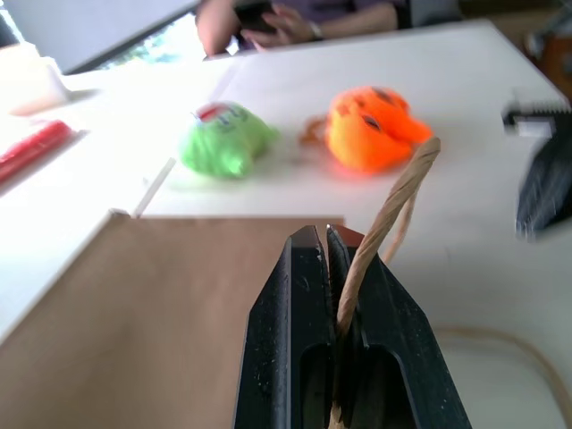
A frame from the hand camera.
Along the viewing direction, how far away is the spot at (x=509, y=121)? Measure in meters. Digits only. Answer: 0.218
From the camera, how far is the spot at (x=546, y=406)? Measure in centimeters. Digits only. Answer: 15.3
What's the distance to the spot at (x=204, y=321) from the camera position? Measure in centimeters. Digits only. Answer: 20.6
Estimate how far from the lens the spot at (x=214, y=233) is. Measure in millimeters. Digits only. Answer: 272
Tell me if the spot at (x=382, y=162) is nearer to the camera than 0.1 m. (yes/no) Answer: no
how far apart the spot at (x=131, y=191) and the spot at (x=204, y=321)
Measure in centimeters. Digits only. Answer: 18.5
